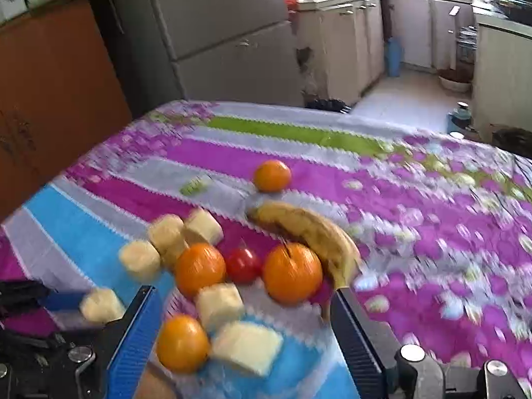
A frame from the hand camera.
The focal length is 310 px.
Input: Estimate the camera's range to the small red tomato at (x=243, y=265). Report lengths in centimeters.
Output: ~23.5 centimeters
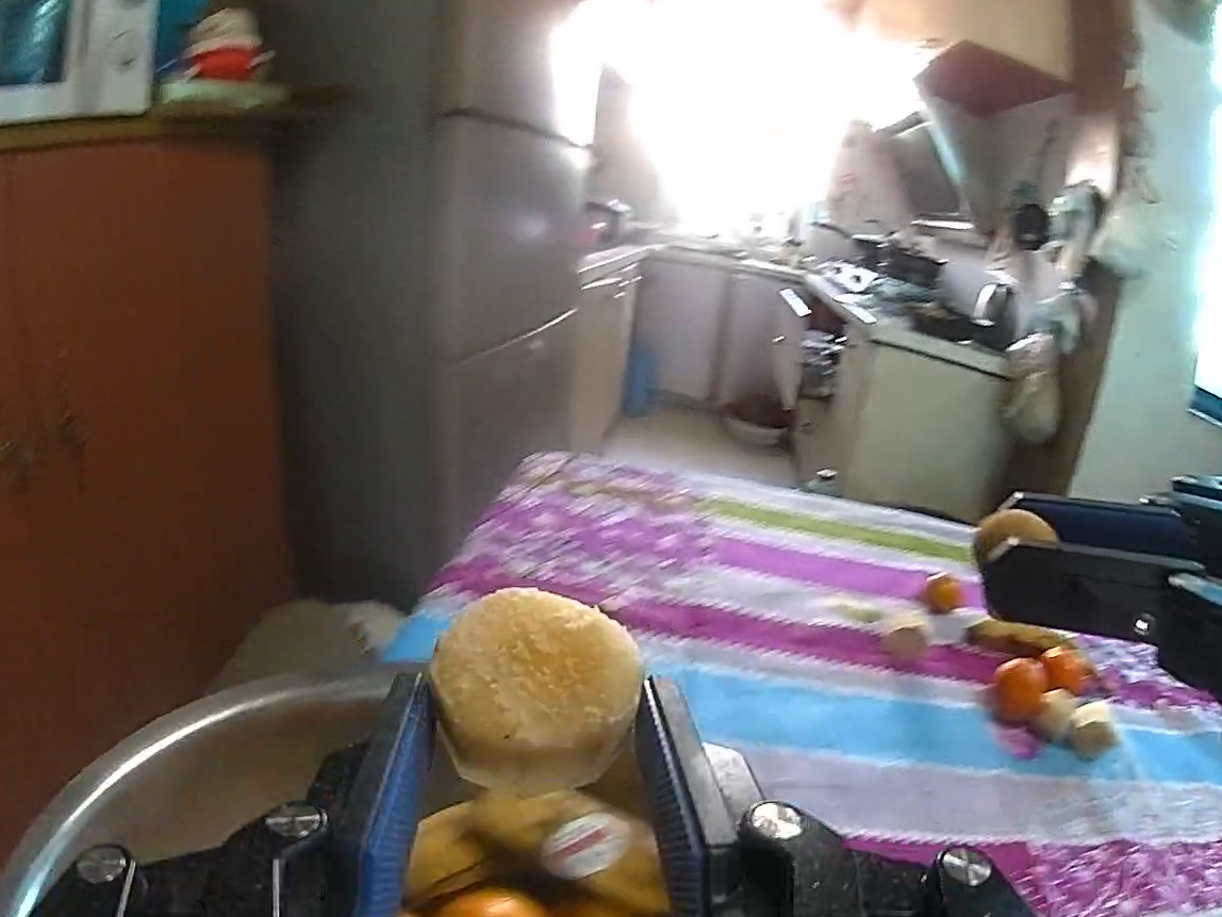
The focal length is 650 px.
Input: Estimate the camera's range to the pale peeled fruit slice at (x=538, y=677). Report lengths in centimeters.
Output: ~11.1 centimeters
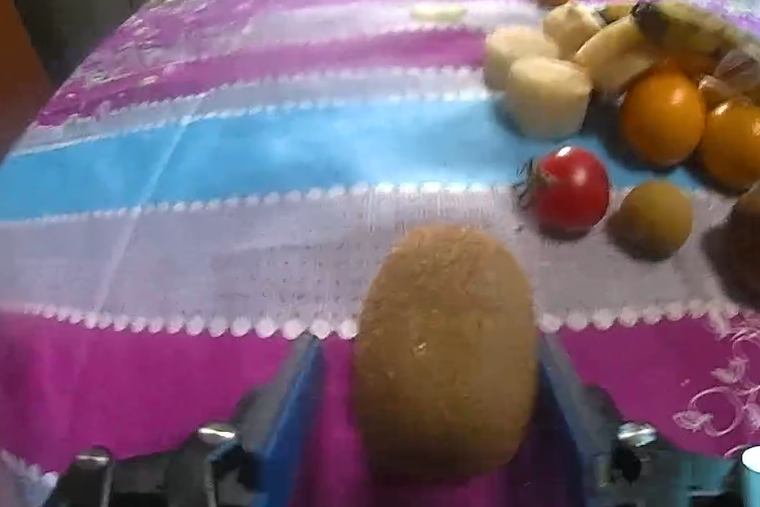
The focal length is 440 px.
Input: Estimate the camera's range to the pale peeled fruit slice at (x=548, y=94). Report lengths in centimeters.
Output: ~16.5 centimeters
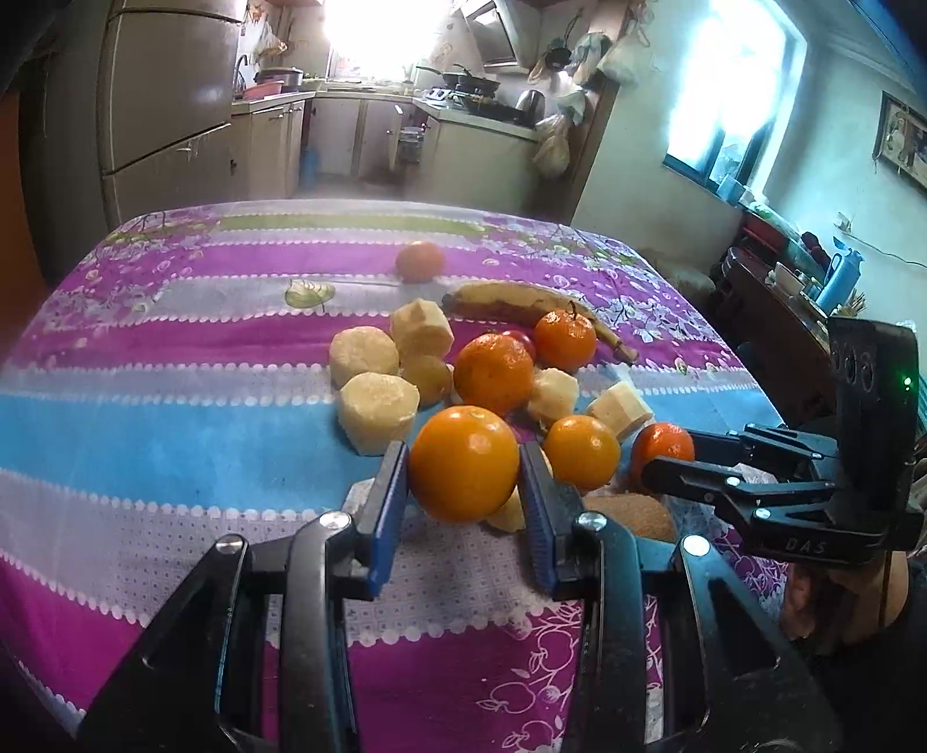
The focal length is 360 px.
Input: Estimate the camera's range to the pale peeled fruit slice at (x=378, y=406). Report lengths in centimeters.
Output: ~15.0 centimeters
